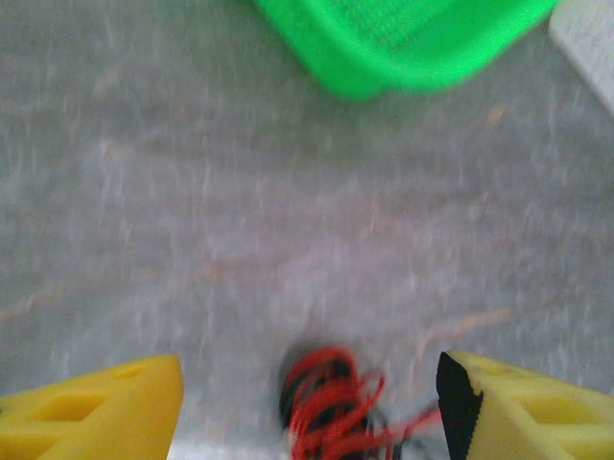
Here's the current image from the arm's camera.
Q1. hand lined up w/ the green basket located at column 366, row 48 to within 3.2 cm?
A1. Nope

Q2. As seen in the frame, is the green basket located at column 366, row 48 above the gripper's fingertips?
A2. Yep

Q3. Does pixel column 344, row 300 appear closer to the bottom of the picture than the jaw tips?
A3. Nope

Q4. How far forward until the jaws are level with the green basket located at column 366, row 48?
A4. 5.5 in

